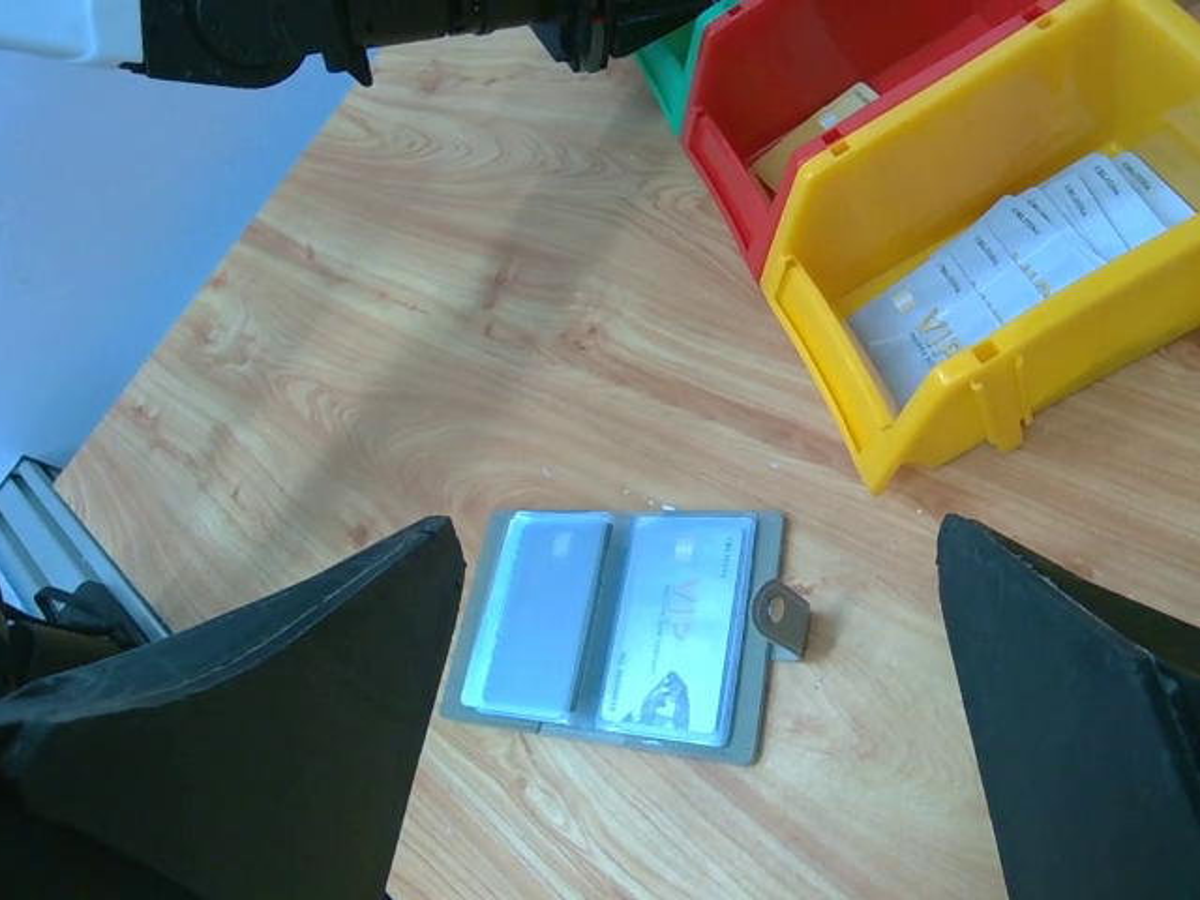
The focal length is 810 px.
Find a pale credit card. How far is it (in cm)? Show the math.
Pixel: (668, 689)
Edge pixels: (662, 737), (694, 516)
Size in the image = sqrt((694 - 662)**2 + (737 - 516)**2) = 223 px
Actual size ~ 9.4 cm
Distance = focal length * actual size / size in the image = 810 * 9.4 / 223 = 34.1 cm
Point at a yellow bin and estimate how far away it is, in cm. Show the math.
Pixel: (1110, 79)
Edge pixels: (977, 57), (1136, 357)
Size in the image = sqrt((1136 - 977)**2 + (357 - 57)**2) = 340 px
Actual size ~ 13.0 cm
Distance = focal length * actual size / size in the image = 810 * 13.0 / 340 = 31.0 cm
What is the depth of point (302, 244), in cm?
62.5
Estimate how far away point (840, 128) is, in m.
0.33
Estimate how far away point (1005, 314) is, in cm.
33.4
